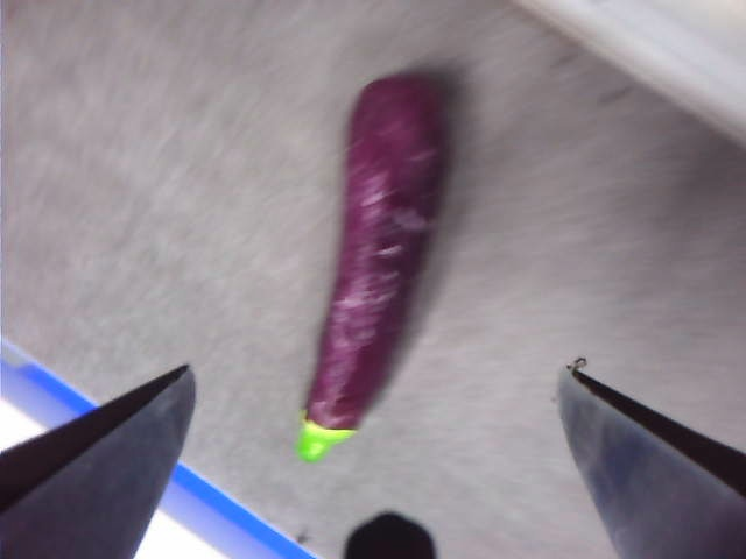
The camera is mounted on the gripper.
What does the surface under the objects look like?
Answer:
It is a plain, greyish surface.
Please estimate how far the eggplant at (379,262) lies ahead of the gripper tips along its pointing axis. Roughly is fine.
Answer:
70 millimetres.
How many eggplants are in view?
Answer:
There is one eggplant in view.
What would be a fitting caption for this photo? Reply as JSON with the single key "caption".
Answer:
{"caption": "A long purple eggplant with a bright green tip, seen between the fingers of a gripper"}
